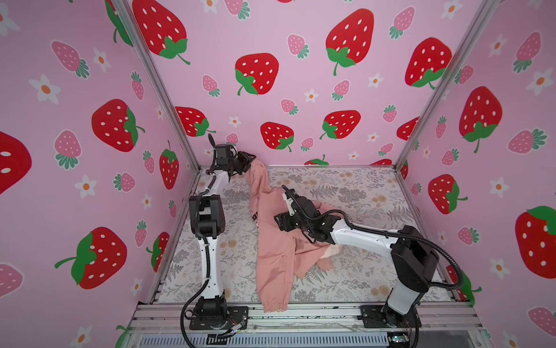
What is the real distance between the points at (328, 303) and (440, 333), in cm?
40.5
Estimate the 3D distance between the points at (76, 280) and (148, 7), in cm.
86.6
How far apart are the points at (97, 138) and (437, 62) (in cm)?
123.6
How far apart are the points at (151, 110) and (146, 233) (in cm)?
51.2
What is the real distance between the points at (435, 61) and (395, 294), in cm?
89.0
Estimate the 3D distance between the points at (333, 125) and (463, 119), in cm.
51.6
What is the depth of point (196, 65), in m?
0.85
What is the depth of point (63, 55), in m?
0.53
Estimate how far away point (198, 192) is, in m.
1.13
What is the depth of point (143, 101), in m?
0.82
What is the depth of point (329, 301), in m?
0.80
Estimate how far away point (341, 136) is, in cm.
111.3
